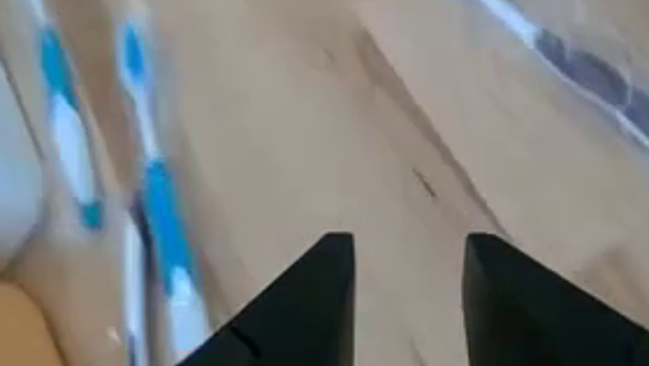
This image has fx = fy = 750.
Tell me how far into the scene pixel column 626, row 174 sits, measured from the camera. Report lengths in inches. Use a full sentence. The z-distance from the camera to pixel column 626, row 174 is 8.1 inches.
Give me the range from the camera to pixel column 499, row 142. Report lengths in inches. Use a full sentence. Along the camera's viewing axis, pixel column 499, row 142 is 9.0 inches out.
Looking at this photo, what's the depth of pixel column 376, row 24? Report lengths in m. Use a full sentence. Measured from the camera, pixel column 376, row 24 is 0.265 meters away.
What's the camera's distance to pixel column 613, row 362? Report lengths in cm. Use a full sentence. The camera is separated from pixel column 613, row 362 by 6.8 centimeters.
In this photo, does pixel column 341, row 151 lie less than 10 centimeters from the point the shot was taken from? No
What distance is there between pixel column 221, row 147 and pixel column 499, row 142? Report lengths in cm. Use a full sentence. distance from pixel column 221, row 147 to pixel column 499, row 142 is roughly 11.8 centimeters
